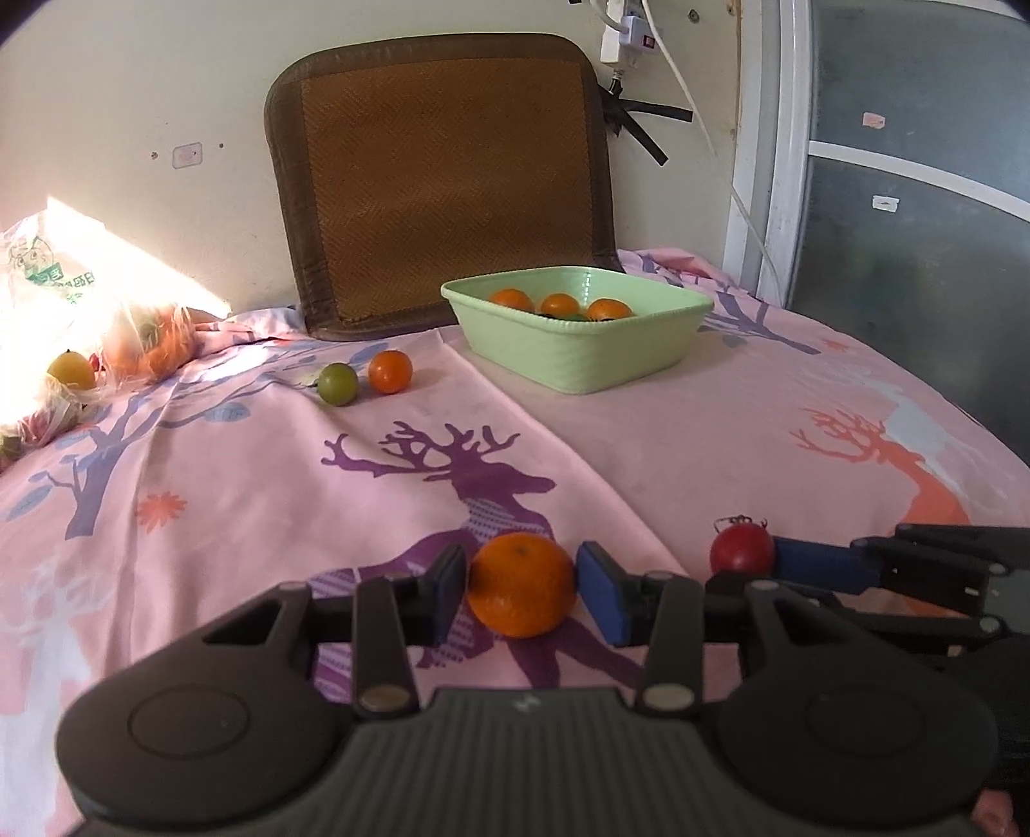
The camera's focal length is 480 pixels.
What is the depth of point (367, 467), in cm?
22.5
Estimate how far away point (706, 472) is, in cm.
24.1
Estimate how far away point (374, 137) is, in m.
0.399
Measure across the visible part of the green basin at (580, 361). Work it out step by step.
Real span ≈ 17.9 cm
Opposite edges: (462, 329), (698, 329)
Span in the image = 698 - 462 = 236 px
